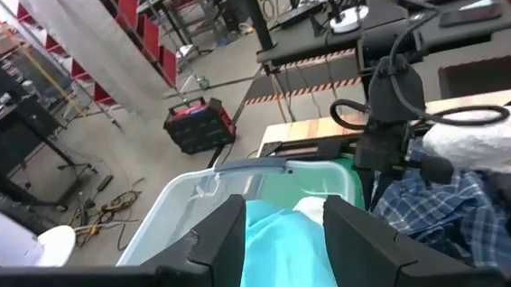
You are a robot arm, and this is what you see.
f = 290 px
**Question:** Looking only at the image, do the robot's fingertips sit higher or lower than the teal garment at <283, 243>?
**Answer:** Higher.

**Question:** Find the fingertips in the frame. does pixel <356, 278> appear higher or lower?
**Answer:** Lower.

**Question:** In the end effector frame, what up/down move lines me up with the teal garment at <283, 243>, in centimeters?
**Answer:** Down: 19.2 cm.

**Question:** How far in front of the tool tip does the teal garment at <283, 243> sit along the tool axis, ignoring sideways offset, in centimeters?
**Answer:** 23.6 cm.

